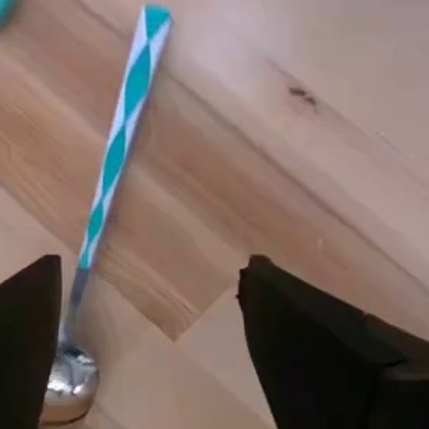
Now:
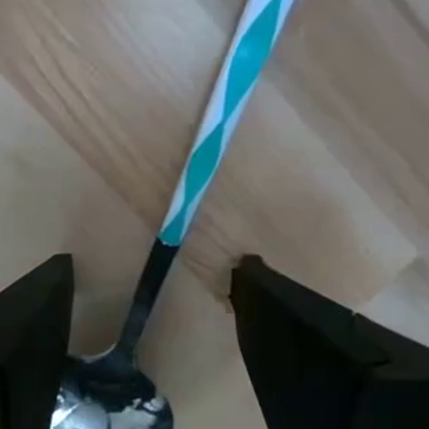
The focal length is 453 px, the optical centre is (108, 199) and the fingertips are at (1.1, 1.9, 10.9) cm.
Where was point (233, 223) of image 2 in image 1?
[130, 254]
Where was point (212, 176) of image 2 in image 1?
[102, 225]
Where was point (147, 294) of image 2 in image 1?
[75, 298]
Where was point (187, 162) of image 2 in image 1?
[89, 219]
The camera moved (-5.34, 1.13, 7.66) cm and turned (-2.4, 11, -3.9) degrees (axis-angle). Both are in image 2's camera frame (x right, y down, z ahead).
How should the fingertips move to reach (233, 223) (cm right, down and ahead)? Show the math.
Match in image 1: (130, 254)
Lens distortion: small
With the camera's turn undone = (130, 254) rotated by (2.4, -11, 3.9) degrees = (40, 234)
Disparity in x = 40 - 233 = -193 px
Pixels from centre = 40 - 108 = -68 px
Depth = (focal length × move right - pixels from centre × move ahead) / disparity = (453 × (-5.34) - (-68) × 7.66) / (-193) = (-2419.02 - (-520.88)) / (-193) = -1898.14 / (-193) = 9.8 cm
Right of the camera = (x - centre x) × depth / focal length = (233 - 108) × 9.8 / 453 = 2.7 cm
Down from the camera = (y - centre y) × depth / focal length = (223 - 199) × 9.8 / 453 = 0.5 cm
From the fingertips = (right, down, depth) - fingertips = (2.7, 0.5, 9.8) - (1.1, 1.9, 10.9) = (1.6, -1.4, -1.1) cm
Between the fingers? maybe
